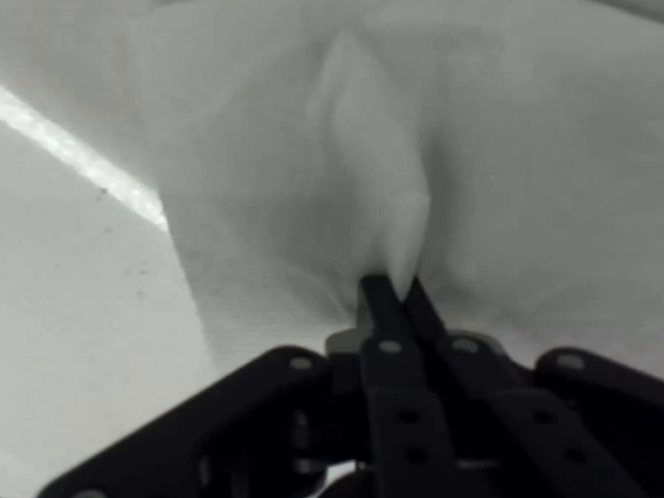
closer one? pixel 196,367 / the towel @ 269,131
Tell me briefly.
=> The towel @ 269,131, by the look of it.
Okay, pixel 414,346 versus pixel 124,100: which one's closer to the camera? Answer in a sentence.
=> Pixel 414,346 sits closer.
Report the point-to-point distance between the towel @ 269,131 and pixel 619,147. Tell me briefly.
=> 8.6 cm or so.
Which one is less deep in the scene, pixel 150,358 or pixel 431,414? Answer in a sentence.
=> Pixel 431,414 is the nearer one.
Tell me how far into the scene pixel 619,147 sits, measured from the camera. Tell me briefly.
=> About 16.4 cm.
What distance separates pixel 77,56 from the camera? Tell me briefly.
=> Depth: 14.9 cm.
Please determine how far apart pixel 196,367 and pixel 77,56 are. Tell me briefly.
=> About 9.1 cm, straight-line.
